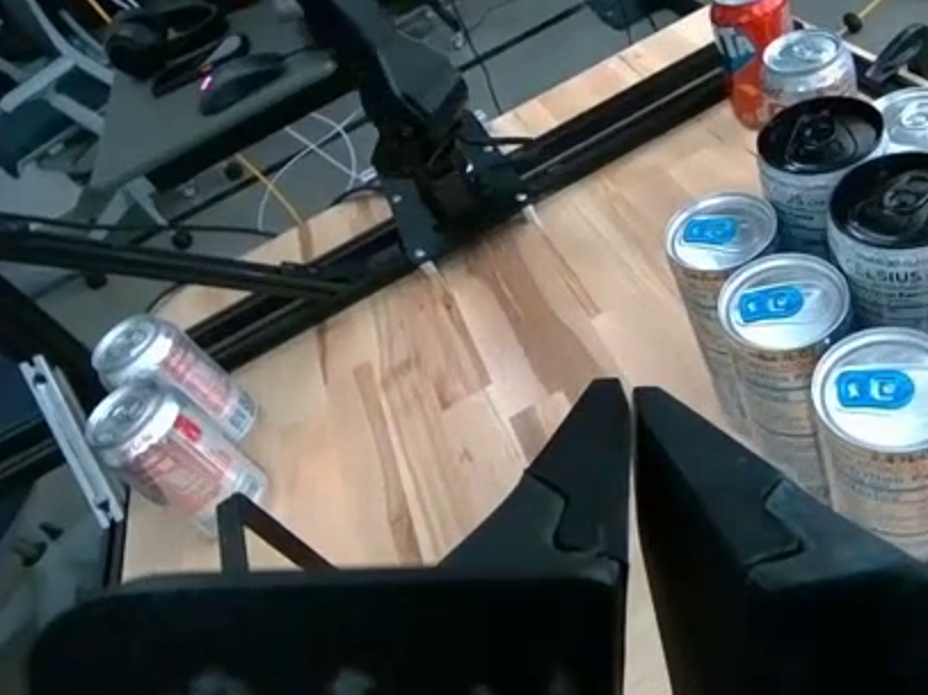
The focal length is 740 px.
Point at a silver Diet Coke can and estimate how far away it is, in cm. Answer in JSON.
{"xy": [145, 350], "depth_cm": 54.1}
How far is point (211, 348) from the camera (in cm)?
70.4
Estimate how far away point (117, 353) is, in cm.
54.5
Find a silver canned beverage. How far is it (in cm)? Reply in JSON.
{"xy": [892, 382], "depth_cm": 25.4}
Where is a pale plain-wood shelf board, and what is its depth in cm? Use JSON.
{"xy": [414, 396], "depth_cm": 58.8}
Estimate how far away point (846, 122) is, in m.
0.33
